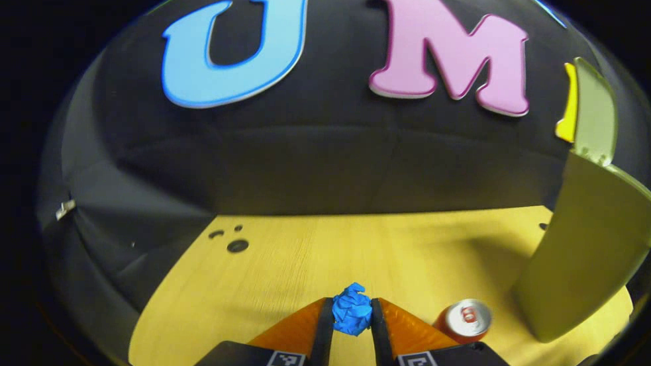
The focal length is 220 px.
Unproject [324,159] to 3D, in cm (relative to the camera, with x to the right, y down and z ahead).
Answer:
(-0.2, -5.3, 41.4)

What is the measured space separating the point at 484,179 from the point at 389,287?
0.350 metres

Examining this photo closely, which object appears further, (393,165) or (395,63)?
(393,165)

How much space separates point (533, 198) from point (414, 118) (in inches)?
18.57

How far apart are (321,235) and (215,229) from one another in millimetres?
302

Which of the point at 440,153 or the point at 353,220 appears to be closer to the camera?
the point at 440,153

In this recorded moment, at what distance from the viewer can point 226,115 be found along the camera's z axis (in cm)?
36.2

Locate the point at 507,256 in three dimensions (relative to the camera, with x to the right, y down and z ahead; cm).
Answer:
(40.2, 17.5, 31.4)

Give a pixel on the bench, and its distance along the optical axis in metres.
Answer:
(297, 261), 0.394 metres

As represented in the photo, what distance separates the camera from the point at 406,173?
419 mm

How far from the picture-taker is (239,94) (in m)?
0.337

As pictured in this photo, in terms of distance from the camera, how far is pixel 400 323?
89mm

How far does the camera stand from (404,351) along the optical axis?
0.059 meters

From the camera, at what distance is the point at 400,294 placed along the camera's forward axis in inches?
11.44

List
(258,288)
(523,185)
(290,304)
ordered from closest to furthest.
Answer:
(290,304)
(258,288)
(523,185)

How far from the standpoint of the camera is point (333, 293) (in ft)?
1.018

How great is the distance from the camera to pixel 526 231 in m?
0.372

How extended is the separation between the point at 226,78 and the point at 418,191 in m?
0.481
